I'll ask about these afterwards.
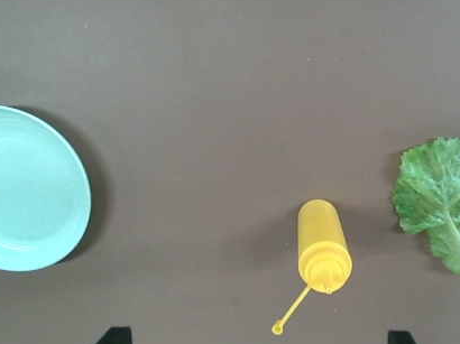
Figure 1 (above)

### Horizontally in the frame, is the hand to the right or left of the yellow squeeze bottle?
left

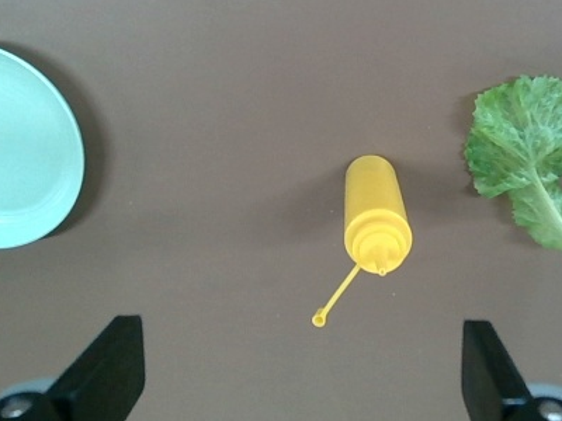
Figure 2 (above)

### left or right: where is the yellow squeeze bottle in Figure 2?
right

